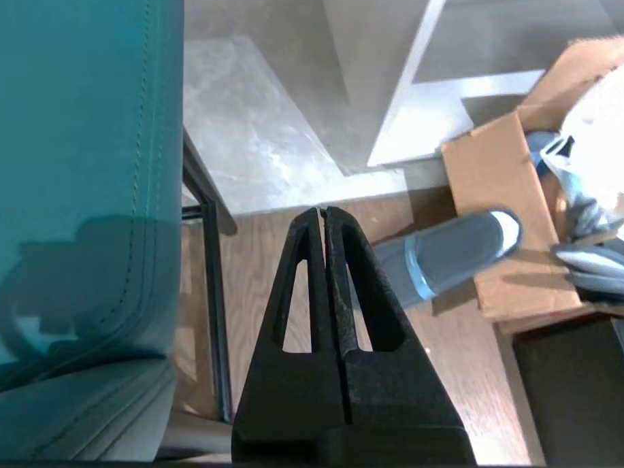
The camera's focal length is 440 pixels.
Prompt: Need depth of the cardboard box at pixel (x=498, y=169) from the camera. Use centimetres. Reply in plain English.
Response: 64.8 cm from the camera.

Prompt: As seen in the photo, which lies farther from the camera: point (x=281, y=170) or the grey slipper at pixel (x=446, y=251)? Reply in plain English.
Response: Farther: point (x=281, y=170)

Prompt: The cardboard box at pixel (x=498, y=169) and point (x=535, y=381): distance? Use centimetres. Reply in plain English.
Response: Estimated: 33.4 cm.

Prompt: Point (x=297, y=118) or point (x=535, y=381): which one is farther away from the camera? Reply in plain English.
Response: Probably point (x=297, y=118).

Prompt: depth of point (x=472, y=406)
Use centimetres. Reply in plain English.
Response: It's 69.7 cm away.

